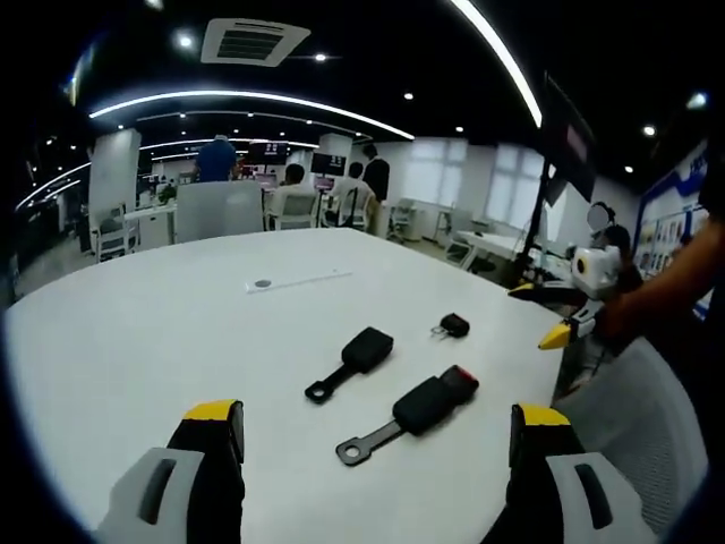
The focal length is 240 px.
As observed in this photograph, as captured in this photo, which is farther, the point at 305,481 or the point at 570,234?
the point at 570,234

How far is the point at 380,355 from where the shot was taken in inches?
13.02

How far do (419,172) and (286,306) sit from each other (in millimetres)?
4789

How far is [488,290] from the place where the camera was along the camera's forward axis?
2.326ft

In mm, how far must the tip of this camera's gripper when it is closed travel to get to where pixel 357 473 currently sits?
138

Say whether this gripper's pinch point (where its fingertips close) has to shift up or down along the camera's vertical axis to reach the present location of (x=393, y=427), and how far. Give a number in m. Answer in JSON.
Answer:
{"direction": "down", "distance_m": 0.094}

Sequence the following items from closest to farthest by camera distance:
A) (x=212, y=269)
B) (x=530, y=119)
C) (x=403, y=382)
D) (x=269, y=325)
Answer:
1. (x=403, y=382)
2. (x=269, y=325)
3. (x=212, y=269)
4. (x=530, y=119)

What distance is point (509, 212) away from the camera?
3.30 meters

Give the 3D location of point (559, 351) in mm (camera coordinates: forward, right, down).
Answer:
(416, 418, 137)

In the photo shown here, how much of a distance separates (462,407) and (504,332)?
26.6 cm

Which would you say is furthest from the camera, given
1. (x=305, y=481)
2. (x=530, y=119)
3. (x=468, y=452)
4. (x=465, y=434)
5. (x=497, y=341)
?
(x=530, y=119)

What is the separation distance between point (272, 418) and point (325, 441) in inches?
2.60

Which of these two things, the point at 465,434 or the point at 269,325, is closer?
the point at 465,434

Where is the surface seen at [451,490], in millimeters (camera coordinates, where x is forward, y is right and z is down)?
(169, 76, 198)

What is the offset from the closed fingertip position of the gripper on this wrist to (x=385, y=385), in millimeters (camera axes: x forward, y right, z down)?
(189, 11, 68)

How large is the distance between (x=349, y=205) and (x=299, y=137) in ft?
13.33

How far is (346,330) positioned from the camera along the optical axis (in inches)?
16.22

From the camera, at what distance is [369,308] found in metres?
0.50

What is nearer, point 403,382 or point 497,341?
point 403,382

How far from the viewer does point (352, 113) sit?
12.440 feet

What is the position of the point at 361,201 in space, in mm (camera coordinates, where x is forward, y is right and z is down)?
(2984, -168, -1183)

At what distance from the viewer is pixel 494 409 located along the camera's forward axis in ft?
0.90

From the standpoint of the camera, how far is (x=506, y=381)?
0.33 meters

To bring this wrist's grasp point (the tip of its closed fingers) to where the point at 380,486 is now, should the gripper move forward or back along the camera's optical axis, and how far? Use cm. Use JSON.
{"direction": "forward", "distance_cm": 5.7}

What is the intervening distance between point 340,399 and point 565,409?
13.47 inches

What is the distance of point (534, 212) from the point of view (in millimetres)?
811

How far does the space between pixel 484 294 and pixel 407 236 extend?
376.7 centimetres
